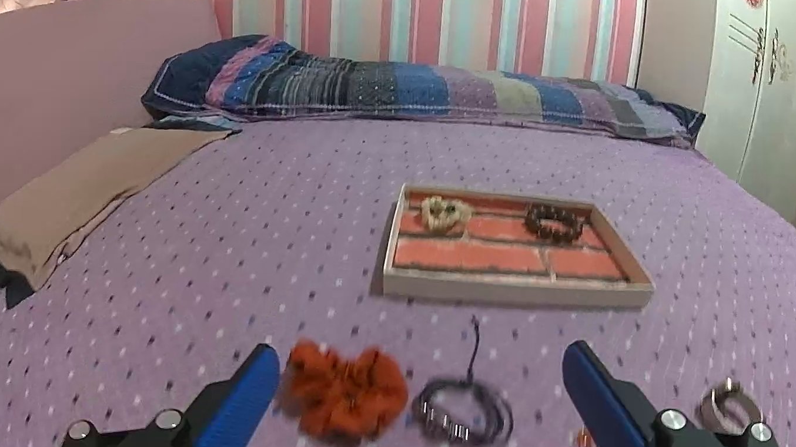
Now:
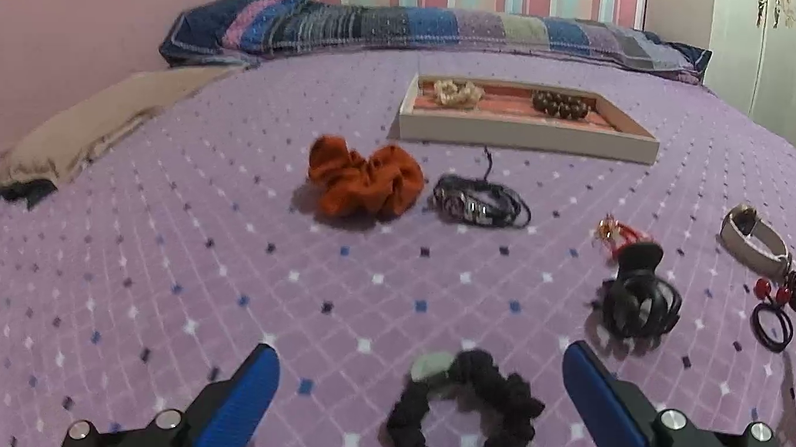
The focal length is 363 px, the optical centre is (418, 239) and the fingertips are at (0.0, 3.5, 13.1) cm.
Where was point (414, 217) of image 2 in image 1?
[398, 433]
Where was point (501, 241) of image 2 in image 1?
out of view
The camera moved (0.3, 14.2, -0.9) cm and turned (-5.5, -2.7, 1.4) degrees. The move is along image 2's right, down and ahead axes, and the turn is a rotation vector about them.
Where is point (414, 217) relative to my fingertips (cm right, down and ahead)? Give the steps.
Same point in image 1: (398, 433)
Lens distortion: too large to triangulate
Depth by eye ≈ 27.5 cm
Right of the camera = (x - centre x) * depth / focal length = (414 - 418) * 27.5 / 363 = -0.3 cm
Down from the camera = (y - centre y) * depth / focal length = (217 - 239) * 27.5 / 363 = -1.7 cm
From the fingertips = (right, down, depth) - fingertips = (-0.3, -1.7, 27.5) - (0.0, 3.5, 13.1) = (-0.3, -5.2, 14.4) cm
Between the fingers? no
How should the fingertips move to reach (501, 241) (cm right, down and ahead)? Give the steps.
Same point in image 1: out of view, so can't triangulate
Depth by eye ≈ 25.1 cm
Right of the camera ≈ 5.9 cm
Down from the camera ≈ 0.1 cm
From the fingertips = (right, down, depth) - fingertips = (5.9, 0.1, 25.1) - (0.0, 3.5, 13.1) = (5.9, -3.4, 12.0) cm
Between the fingers? no
